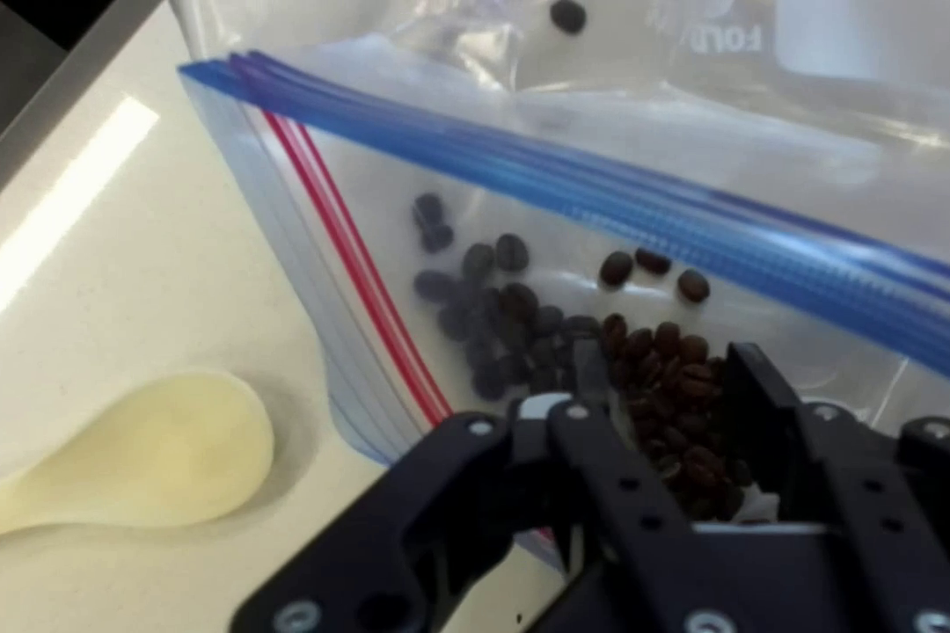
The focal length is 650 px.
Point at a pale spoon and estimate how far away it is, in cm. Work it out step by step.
Position in the image: (181, 447)
Opposite edges: (119, 399), (129, 527)
Apparent span = √((129 − 119)² + (527 − 399)²) = 128 px
Physical span ≈ 3.0 cm
Depth = focal length × physical span / apparent span = 650 × 3.0 / 128 = 15.2 cm
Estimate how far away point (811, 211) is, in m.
0.200
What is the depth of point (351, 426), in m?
0.172
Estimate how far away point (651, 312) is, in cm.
18.7
